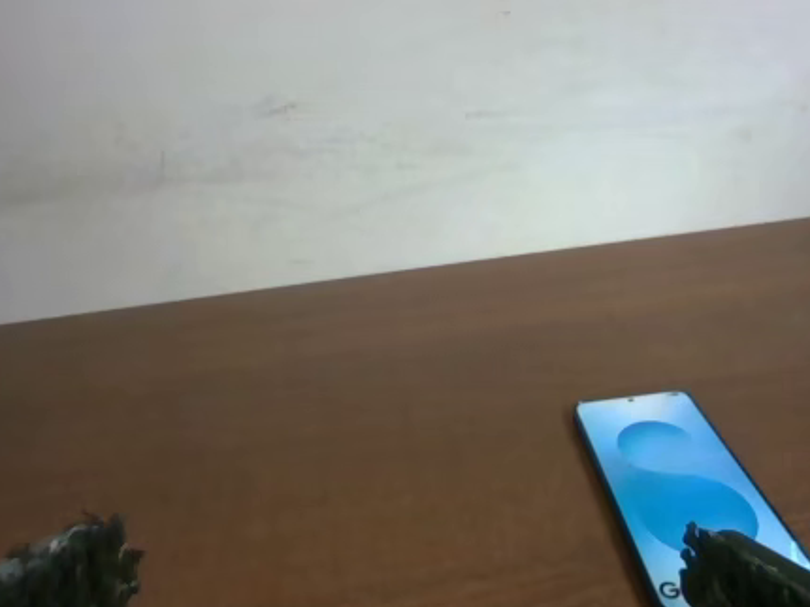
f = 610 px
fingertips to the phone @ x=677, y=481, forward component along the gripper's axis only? 19 cm
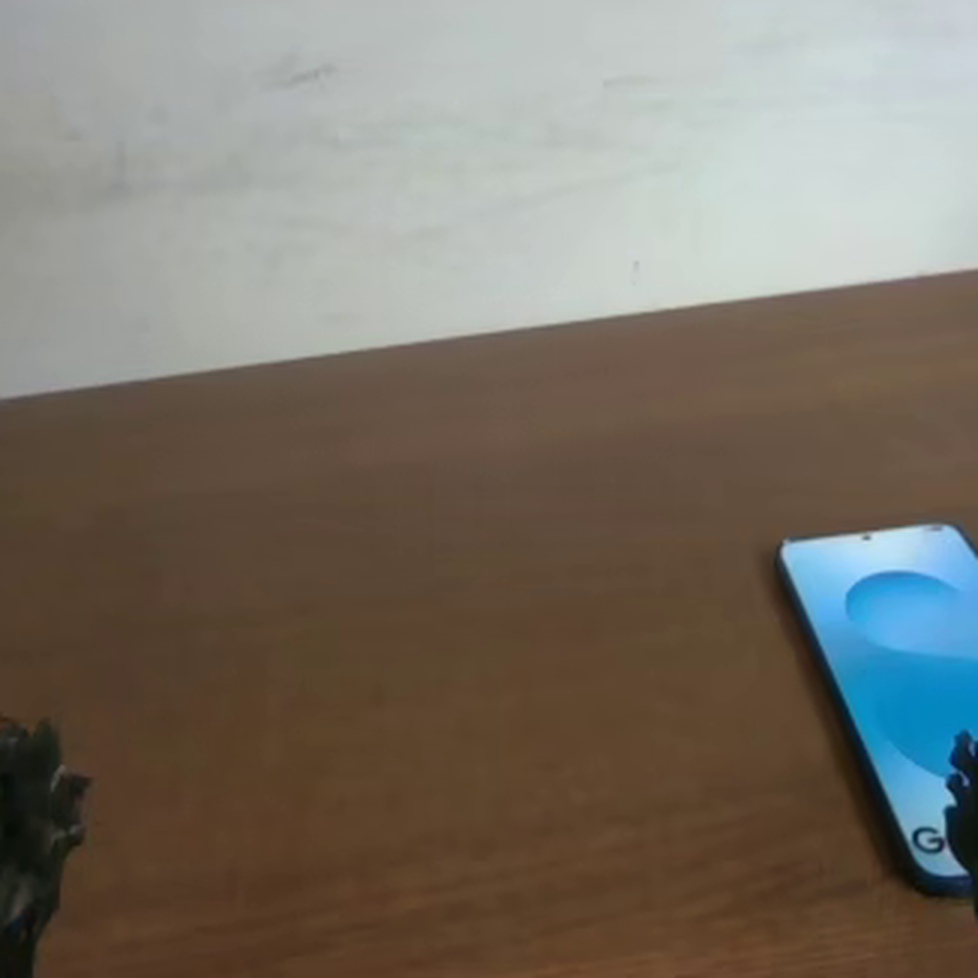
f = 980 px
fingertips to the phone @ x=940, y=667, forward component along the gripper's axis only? 19 cm
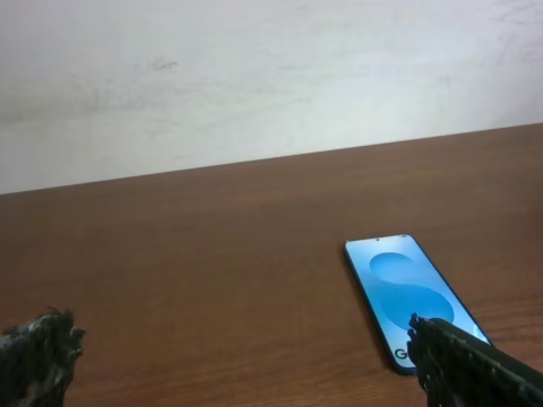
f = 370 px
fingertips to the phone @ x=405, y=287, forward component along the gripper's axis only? 19 cm
